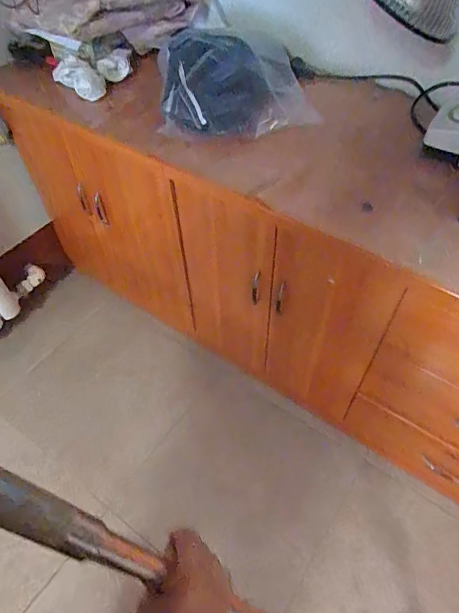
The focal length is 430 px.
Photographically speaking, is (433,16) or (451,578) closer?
(433,16)

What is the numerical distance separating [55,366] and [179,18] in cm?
111.3

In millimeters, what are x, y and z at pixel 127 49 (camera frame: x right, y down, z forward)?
(-260, -652, 1100)

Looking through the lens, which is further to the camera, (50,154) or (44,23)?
(50,154)

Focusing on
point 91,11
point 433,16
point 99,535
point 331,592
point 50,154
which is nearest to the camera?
point 99,535

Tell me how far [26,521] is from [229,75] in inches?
34.06

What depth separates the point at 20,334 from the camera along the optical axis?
150.4cm

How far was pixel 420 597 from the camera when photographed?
3.425 feet

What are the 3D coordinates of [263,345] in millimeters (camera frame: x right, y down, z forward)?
(93, 107, 1199)

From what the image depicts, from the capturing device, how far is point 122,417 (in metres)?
1.407

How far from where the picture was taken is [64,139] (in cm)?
114.1

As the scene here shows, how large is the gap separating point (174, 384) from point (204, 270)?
0.397 metres

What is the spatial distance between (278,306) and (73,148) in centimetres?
68.7

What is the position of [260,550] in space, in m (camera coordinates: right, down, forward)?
(0.084, 0.657, 1.165)

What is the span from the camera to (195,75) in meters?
0.940

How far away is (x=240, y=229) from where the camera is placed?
3.179 feet

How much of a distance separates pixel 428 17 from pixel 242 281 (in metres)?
0.665

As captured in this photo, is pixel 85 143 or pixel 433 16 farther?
pixel 85 143

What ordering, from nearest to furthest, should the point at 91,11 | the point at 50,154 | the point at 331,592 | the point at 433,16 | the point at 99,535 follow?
1. the point at 99,535
2. the point at 433,16
3. the point at 91,11
4. the point at 331,592
5. the point at 50,154

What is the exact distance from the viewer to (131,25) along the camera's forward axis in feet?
3.555

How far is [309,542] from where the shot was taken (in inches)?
45.22

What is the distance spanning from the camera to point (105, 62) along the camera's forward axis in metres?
1.060

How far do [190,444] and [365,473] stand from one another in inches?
19.80
